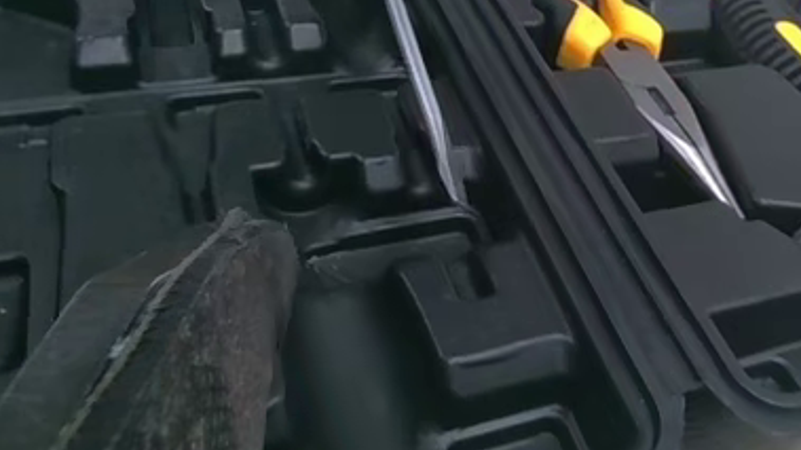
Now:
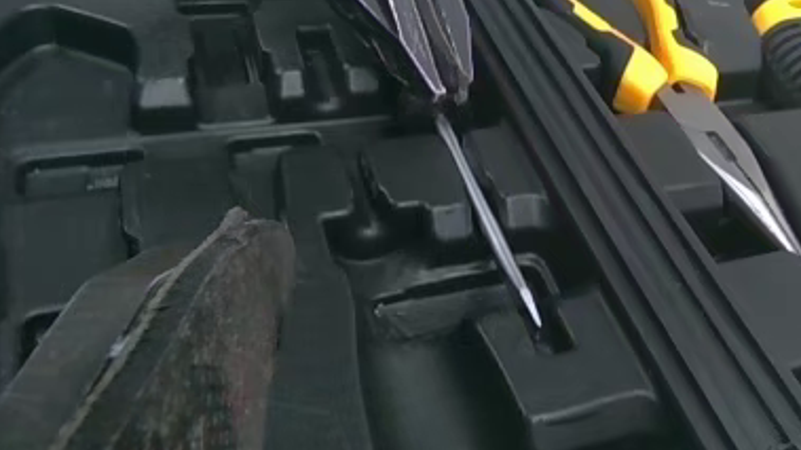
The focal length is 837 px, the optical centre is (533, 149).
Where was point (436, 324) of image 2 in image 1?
[364, 273]
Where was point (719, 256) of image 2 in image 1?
[647, 207]
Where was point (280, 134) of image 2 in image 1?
[221, 92]
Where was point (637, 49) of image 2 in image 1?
[581, 7]
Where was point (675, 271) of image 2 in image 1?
[601, 220]
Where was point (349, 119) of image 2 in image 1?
[292, 77]
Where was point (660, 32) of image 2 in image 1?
out of view
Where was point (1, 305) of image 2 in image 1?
out of view
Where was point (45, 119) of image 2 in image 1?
out of view
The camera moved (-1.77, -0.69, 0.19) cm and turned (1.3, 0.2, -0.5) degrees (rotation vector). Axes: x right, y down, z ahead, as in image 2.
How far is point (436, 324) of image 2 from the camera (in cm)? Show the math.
Same point in image 1: (364, 273)
Lens distortion: small
Corrected for the turn = (364, 273) rotated by (-1.3, -0.2, 0.5) degrees = (359, 291)
Shift in x = 359 - 436 = -77 px
Pixels from centre = 359 - 533 = -174 px
Depth = (focal length · move right - pixels from centre · move ahead) / shift = (837 · (-1.77) - (-174) · 0.19) / (-77) = (-1481.49 - (-33.06)) / (-77) = -1448.43 / (-77) = 18.8 cm
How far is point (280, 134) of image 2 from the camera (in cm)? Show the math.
Same point in image 1: (221, 92)
Lens distortion: small
Corrected for the turn = (221, 92) rotated by (-1.3, -0.2, 0.5) degrees = (219, 108)
Shift in x = 219 - 280 = -61 px
Pixels from centre = 219 - 533 = -314 px
Depth = (focal length · move right - pixels from centre · move ahead) / shift = (837 · (-1.77) - (-314) · 0.19) / (-61) = (-1481.49 - (-59.66)) / (-61) = -1421.83 / (-61) = 23.3 cm
